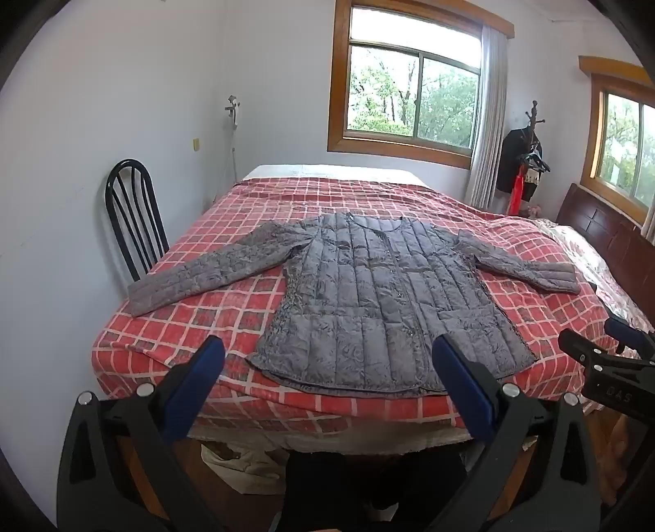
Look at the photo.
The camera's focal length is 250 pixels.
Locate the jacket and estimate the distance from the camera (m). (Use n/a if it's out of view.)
[381, 299], 0.43 m
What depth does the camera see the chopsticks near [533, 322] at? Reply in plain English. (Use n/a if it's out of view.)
n/a
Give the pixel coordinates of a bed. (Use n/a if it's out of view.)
[172, 327]
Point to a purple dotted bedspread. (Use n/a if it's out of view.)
n/a
